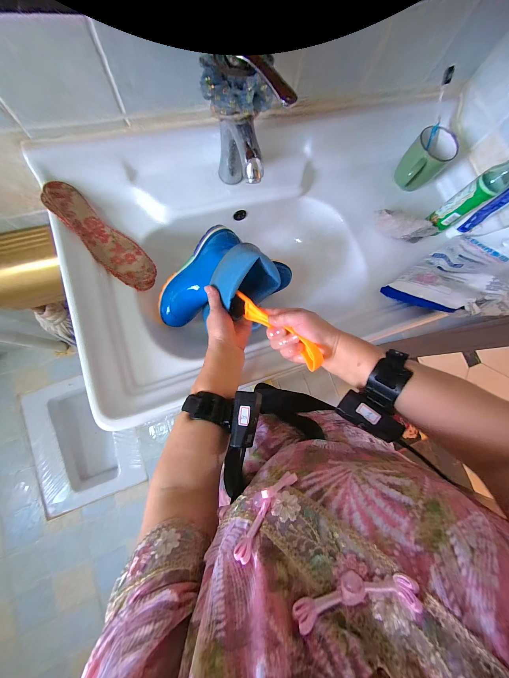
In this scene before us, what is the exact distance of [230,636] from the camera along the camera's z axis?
0.414 ft

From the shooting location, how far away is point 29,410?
105.4 centimetres

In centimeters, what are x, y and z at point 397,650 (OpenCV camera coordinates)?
(7.4, 16.1, 11.6)

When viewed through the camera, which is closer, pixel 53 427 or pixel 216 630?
pixel 216 630

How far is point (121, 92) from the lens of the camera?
1.107 ft

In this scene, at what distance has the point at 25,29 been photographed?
265mm

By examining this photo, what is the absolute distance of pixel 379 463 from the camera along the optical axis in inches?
8.45

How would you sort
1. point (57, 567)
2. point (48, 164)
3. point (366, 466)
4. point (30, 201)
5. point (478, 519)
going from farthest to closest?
point (57, 567) > point (30, 201) > point (48, 164) > point (366, 466) > point (478, 519)

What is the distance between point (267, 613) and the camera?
12.5 cm

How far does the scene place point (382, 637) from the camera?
0.398 feet

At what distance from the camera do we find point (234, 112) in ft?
1.011

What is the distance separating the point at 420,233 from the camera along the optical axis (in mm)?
486

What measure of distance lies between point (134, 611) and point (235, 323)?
0.316m

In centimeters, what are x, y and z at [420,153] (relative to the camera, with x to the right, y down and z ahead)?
(34.6, -38.7, 46.8)

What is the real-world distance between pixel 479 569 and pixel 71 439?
4.728 ft

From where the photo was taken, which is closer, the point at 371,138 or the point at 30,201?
the point at 30,201

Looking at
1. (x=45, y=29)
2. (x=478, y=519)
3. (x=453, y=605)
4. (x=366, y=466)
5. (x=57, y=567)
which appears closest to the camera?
(x=453, y=605)

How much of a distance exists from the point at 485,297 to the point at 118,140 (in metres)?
0.697

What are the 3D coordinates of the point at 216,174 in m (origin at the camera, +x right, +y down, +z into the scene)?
(-0.077, -0.330, 0.451)

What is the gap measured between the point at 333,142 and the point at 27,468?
1.674 m

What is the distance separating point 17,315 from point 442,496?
1.160 m

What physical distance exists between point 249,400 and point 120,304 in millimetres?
301
